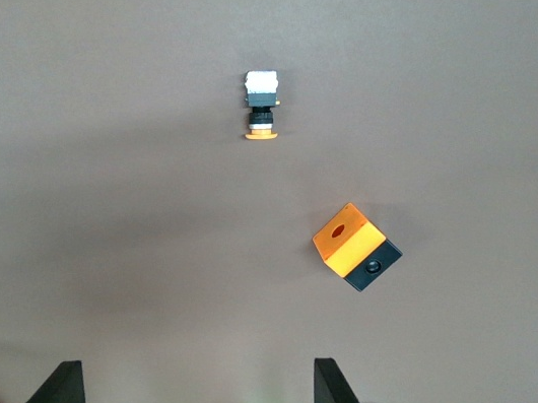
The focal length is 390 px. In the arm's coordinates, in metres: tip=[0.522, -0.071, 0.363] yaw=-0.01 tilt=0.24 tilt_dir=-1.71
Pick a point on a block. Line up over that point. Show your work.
Block: pixel (354, 248)
Where the gripper would land: (221, 172)
Offset right in the image: about 0.157 m
Offset up in the image: about -0.075 m
Image right, in the arm's axes = (cos(yaw), sin(yaw)) = (cos(-0.01), sin(-0.01)) = (1.000, -0.010)
Image up, in the arm's axes = (-sin(yaw), cos(yaw)) = (0.010, 1.000)
Move = offset right * image right + offset up * image up = 0.157 * (1.000, -0.010) + (-0.075) * (0.010, 1.000) = (0.156, -0.077) m
Goal = tip + move = (0.522, -0.071) + (0.156, -0.077) = (0.678, -0.148) m
Length of the move = sqrt(0.156^2 + (-0.077)^2) = 0.174 m
Lined up already (within 0.02 m)? 0.174 >= 0.02, so no
